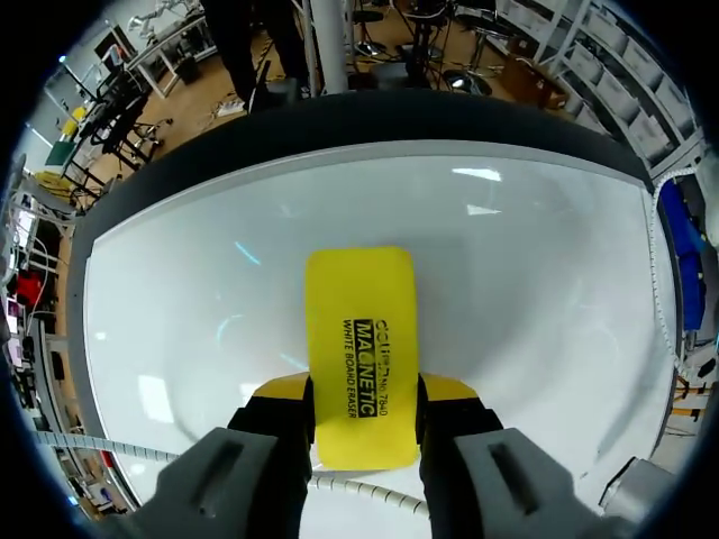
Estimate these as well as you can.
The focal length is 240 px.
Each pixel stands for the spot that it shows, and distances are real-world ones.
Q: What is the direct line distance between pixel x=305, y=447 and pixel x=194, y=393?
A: 11.5 cm
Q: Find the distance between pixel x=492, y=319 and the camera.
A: 12.5 cm
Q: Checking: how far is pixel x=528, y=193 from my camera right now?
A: 14.1 cm
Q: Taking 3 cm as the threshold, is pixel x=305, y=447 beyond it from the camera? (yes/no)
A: yes
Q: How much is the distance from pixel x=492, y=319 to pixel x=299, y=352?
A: 11.4 cm
